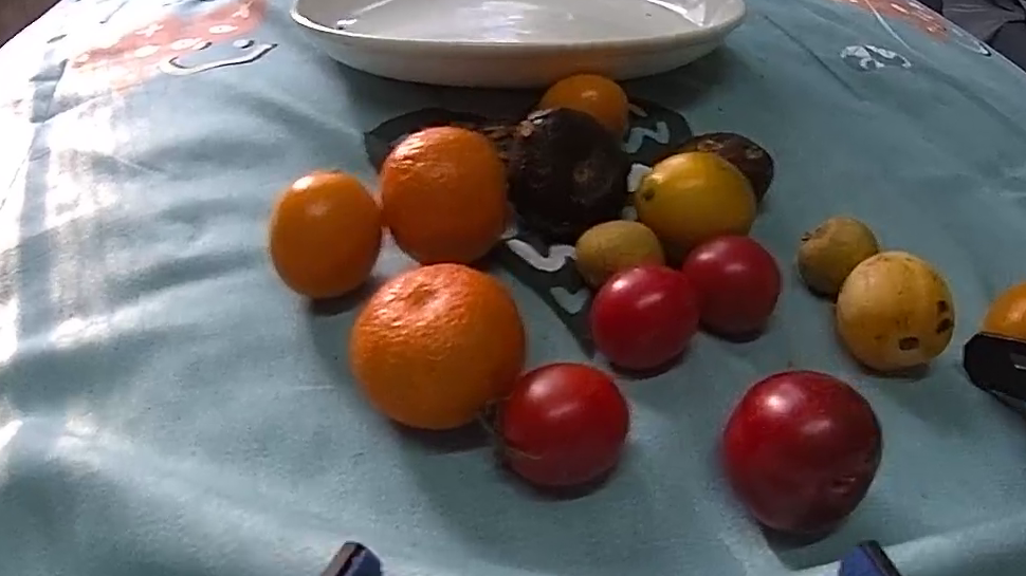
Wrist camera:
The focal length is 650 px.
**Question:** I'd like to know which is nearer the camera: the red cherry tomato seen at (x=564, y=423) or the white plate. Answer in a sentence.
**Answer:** When the red cherry tomato seen at (x=564, y=423) and the white plate are compared by distance to the camera, the closer is the red cherry tomato.

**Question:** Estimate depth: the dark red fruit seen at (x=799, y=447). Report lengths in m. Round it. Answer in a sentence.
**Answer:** The dark red fruit seen at (x=799, y=447) has a depth from the camera of 0.14 meters.

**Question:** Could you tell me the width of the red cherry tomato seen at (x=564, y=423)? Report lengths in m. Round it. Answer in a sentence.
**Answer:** The red cherry tomato seen at (x=564, y=423) is approximately 0.03 meters in width.

